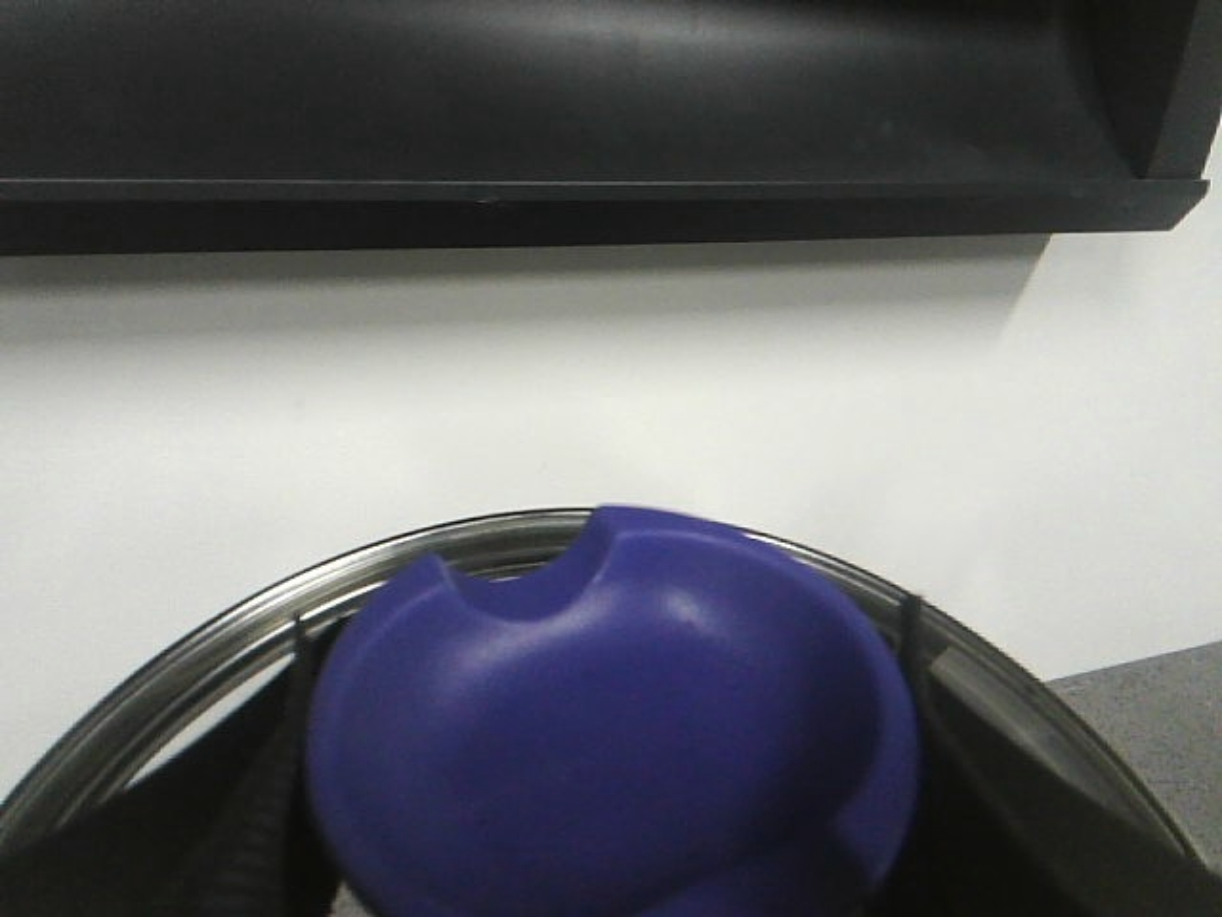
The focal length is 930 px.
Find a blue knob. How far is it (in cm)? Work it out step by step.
Location: (659, 725)
Edge pixels: (312, 712), (911, 712)
Apparent span = 911 − 312 = 599 px
Physical span ≈ 5.3 cm
Distance from the camera = focal length × physical span ÷ apparent span = 930 × 5.3 ÷ 599 = 8.2 cm
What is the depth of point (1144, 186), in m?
0.413
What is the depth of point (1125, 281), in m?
0.506
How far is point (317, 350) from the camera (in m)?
0.376
